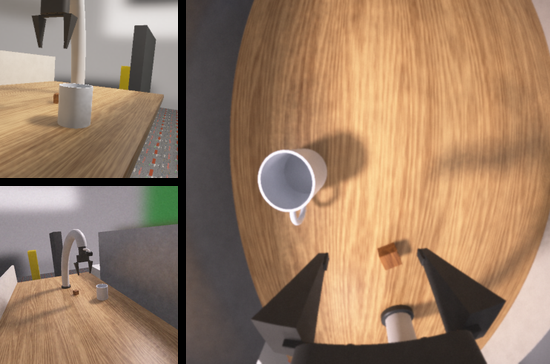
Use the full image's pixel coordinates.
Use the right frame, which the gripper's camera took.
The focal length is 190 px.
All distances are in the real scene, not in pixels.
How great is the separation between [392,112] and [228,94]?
54.8cm

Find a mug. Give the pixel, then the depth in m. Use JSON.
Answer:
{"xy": [292, 180], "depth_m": 0.337}

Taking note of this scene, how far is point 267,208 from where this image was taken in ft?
1.15

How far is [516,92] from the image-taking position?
0.32 meters

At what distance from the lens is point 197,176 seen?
1.197 feet

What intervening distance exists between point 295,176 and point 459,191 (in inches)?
12.95

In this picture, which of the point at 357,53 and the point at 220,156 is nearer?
the point at 357,53

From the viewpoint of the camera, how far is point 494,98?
326mm

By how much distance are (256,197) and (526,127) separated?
649mm

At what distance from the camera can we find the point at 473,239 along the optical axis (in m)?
0.39

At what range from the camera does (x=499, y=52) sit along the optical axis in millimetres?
303

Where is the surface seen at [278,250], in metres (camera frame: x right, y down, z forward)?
(-0.198, 0.151, 0.369)

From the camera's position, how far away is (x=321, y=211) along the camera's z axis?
35.6cm

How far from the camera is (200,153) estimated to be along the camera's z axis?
36.9cm

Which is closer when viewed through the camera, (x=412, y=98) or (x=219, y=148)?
(x=412, y=98)

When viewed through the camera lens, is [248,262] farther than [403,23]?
Yes

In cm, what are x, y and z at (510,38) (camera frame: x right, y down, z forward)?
(38.1, -38.1, 29.3)

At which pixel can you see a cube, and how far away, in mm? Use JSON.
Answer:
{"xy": [389, 256], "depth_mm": 341}

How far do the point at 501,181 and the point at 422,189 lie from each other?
0.20 metres
